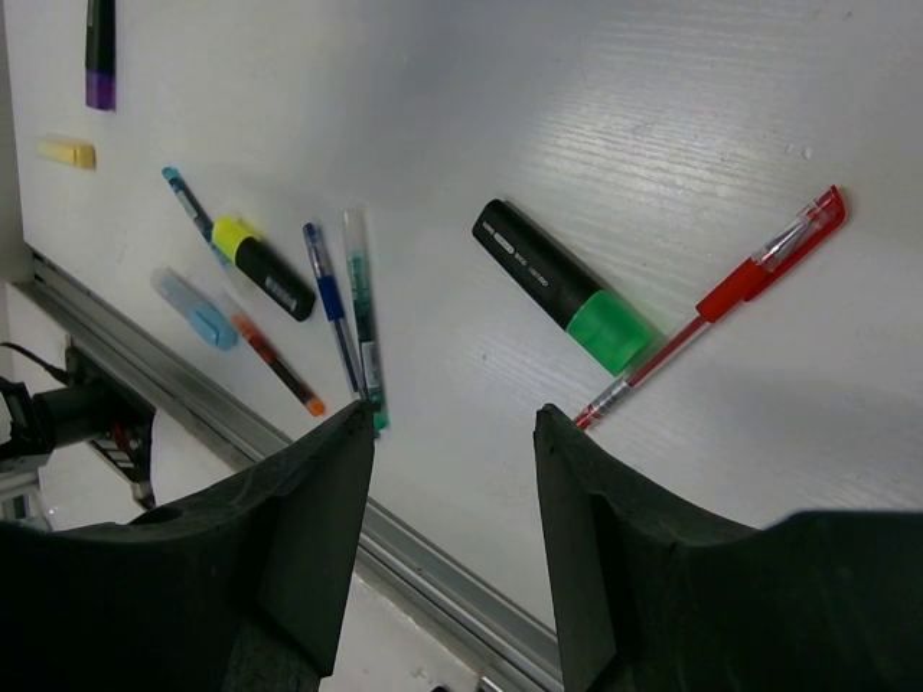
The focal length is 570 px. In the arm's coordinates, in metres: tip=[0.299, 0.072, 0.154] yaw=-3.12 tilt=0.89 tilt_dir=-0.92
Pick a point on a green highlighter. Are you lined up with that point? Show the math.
Green highlighter: pixel (600, 323)
Spot straight below the gripper: (630, 343)
Offset right in the picture: about -0.014 m
Offset up in the picture: about 0.007 m
Picture right, in the arm's axes = (cos(yaw), sin(yaw)) = (cos(-3.12), sin(-3.12)) = (-1.000, -0.022)
Picture up, in the arm's axes = (-sin(yaw), cos(yaw)) = (0.022, -1.000)
Move = offset right * picture right + offset up * picture up = -0.014 * (-1.000, -0.022) + 0.007 * (0.022, -1.000) = (0.014, -0.007) m
Target = tip + move = (0.299, 0.072) + (0.014, -0.007) = (0.313, 0.065) m
Distance to move = sqrt(0.014^2 + (-0.007)^2) = 0.016 m
Lined up (within 0.02 m)? 0.016 < 0.02, so yes
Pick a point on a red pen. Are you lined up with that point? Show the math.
Red pen: pixel (822, 216)
Spot straight below the gripper: (630, 343)
Offset right in the picture: about 0.067 m
Offset up in the picture: about 0.055 m
Picture right, in the arm's axes = (cos(yaw), sin(yaw)) = (cos(-3.12), sin(-3.12)) = (-1.000, -0.022)
Picture up, in the arm's axes = (-sin(yaw), cos(yaw)) = (0.022, -1.000)
Move = offset right * picture right + offset up * picture up = 0.067 * (-1.000, -0.022) + 0.055 * (0.022, -1.000) = (-0.066, -0.056) m
Target = tip + move = (0.299, 0.072) + (-0.066, -0.056) = (0.233, 0.016) m
Distance to move = sqrt((-0.066)^2 + (-0.056)^2) = 0.087 m
Lined up (within 0.02 m)? 0.087 >= 0.02, so no
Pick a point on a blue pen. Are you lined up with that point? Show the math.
Blue pen: pixel (319, 255)
Spot straight below the gripper: (630, 343)
Offset right in the picture: about -0.219 m
Offset up in the picture: about 0.033 m
Picture right, in the arm's axes = (cos(yaw), sin(yaw)) = (cos(-3.12), sin(-3.12)) = (-1.000, -0.022)
Picture up, in the arm's axes = (-sin(yaw), cos(yaw)) = (0.022, -1.000)
Move = offset right * picture right + offset up * picture up = -0.219 * (-1.000, -0.022) + 0.033 * (0.022, -1.000) = (0.220, -0.028) m
Target = tip + move = (0.299, 0.072) + (0.220, -0.028) = (0.519, 0.044) m
Distance to move = sqrt(0.220^2 + (-0.028)^2) = 0.222 m
Lined up (within 0.02 m)? 0.222 >= 0.02, so no
